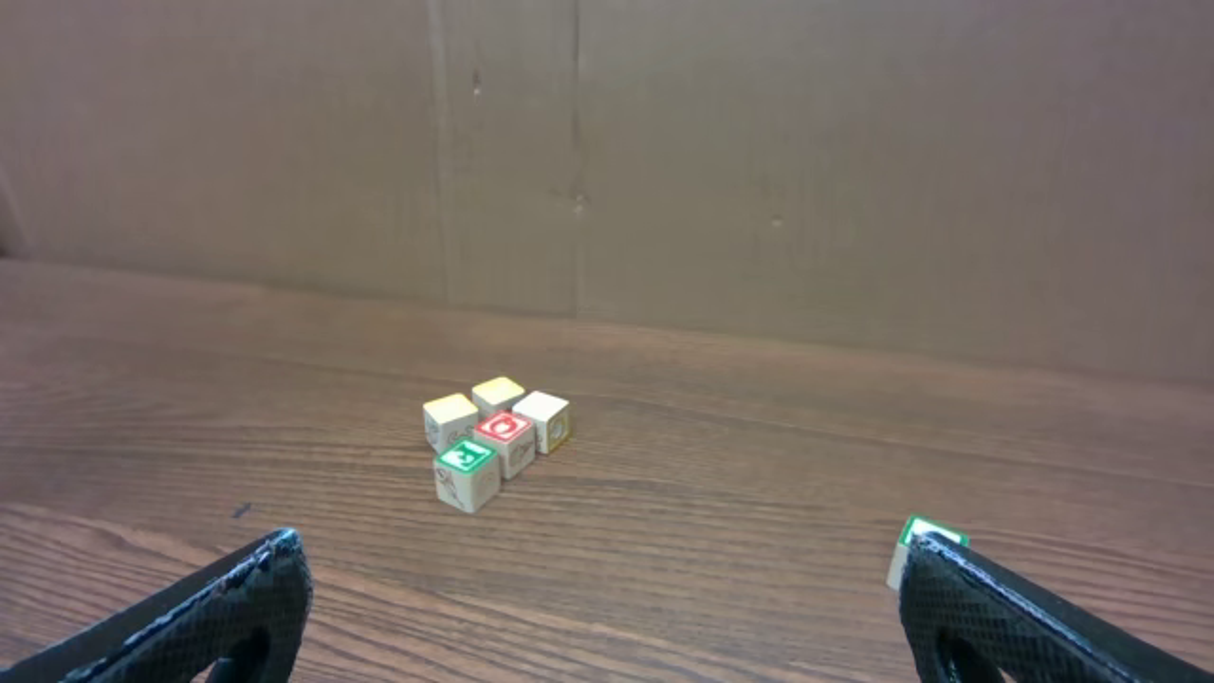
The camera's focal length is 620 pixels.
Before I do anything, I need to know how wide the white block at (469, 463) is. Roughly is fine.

0.04 metres

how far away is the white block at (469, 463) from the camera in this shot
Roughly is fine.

0.37 metres

